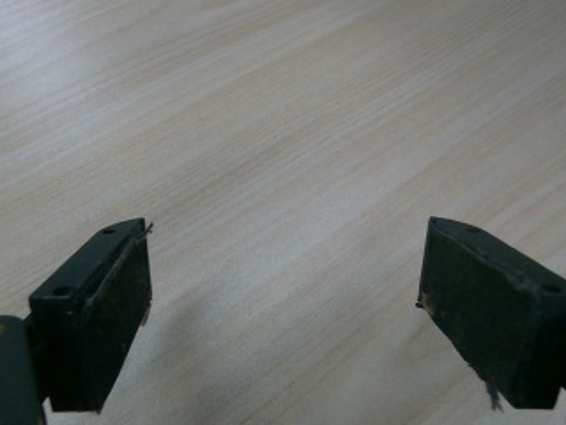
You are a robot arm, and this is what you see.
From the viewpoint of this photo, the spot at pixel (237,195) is 0.14 m away.
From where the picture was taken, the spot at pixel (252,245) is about 0.13 m away.
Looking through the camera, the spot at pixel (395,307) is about 0.12 m away.
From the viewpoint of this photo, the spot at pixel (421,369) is 0.11 m away.
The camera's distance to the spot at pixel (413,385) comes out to 0.11 m.
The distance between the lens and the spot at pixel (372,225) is 0.13 m.
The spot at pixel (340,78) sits 0.17 m from the camera.
